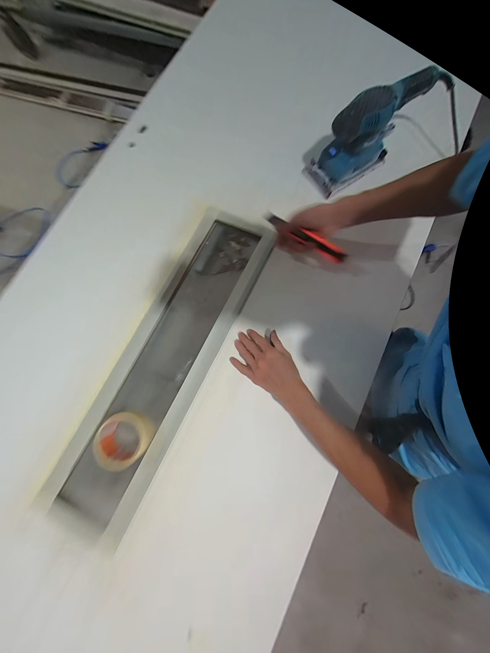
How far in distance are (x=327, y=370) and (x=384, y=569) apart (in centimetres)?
164.3

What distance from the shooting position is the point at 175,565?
0.401 metres

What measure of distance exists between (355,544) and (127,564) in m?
1.546

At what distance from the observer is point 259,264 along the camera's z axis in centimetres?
49.8

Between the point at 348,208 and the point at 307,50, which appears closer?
the point at 307,50

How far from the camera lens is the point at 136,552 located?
39.9 centimetres

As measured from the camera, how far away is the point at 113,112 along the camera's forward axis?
1.738 meters

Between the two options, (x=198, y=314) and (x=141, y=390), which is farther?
(x=198, y=314)

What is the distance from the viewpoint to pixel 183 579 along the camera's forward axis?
396 millimetres

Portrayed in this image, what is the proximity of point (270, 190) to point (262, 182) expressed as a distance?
51mm

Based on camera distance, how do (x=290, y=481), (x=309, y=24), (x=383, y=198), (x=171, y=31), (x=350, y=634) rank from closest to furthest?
(x=309, y=24) → (x=383, y=198) → (x=290, y=481) → (x=350, y=634) → (x=171, y=31)

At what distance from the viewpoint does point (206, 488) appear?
1.508 feet

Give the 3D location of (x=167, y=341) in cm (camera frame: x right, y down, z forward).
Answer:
(-46.0, 8.8, 128.4)

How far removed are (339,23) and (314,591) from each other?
6.638ft

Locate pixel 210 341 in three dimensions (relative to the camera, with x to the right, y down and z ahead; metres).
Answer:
(-0.075, 0.033, 0.465)

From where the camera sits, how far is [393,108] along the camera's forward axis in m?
0.431

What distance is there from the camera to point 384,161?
57.5 cm

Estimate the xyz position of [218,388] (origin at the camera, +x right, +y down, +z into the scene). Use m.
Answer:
(-0.059, 0.140, 0.489)

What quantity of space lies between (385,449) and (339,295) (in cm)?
35.5

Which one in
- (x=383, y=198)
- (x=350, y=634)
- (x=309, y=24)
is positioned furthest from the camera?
(x=350, y=634)

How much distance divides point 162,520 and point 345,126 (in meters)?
0.842

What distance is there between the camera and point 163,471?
0.446 meters

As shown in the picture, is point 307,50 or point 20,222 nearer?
point 307,50
